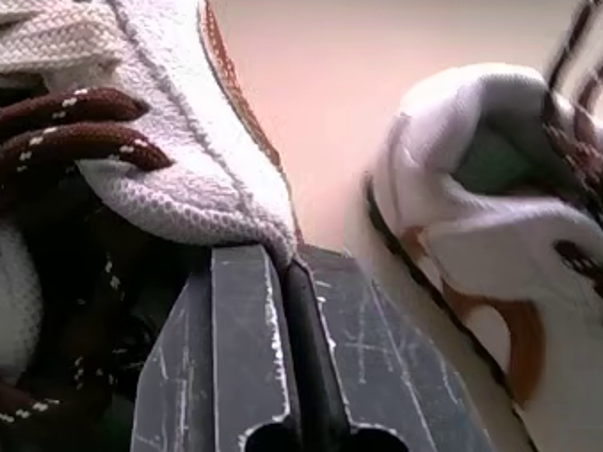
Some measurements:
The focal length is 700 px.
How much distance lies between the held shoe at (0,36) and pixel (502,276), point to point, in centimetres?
12.9 cm

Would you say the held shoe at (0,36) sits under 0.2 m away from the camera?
yes

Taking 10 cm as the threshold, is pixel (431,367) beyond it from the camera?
no

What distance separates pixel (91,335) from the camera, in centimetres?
9.2 cm

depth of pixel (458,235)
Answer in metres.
0.192 m

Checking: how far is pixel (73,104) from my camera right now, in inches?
3.6 in

